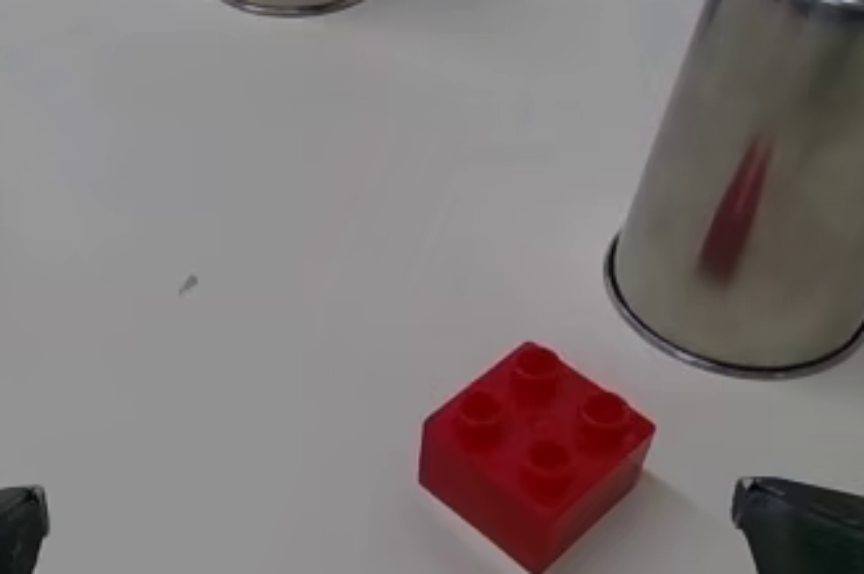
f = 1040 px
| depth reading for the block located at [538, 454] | 7 in |
